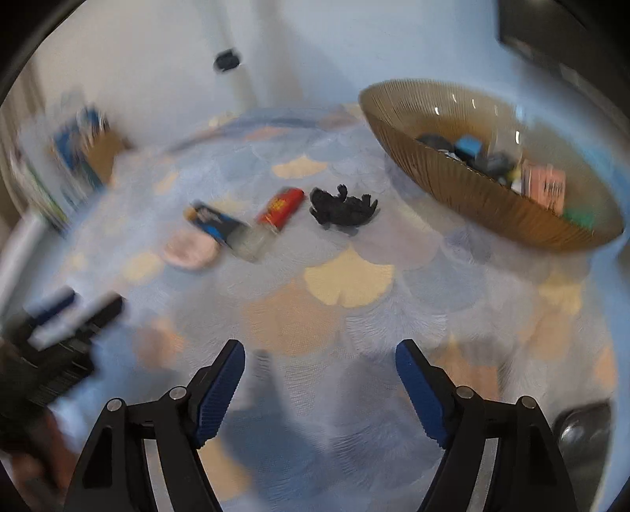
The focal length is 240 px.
What's the distance to the surface at (x=386, y=425) from the camera position? I need it in millimeters. Number only.
Answer:
99
How far away from the viewer does the surface at (x=475, y=364) sit? I need it in millimeters. Number only.
Answer:
106
What's the camera depth reading for the surface at (x=472, y=360)? I need it in millimeters. Number only.
Answer:
108
The surface at (x=270, y=382): less than 220 mm from camera? Return a boolean.
Answer:
True
How far away from the viewer does the surface at (x=508, y=264) sit? I need it in millimeters. Number only.
Answer:
135
Estimate the camera's range to the surface at (x=444, y=169). I need it in millimeters. Number only.
Answer:
103
Distance of the surface at (x=243, y=433) from the lens? I need it in millimeters. Number only.
Answer:
105
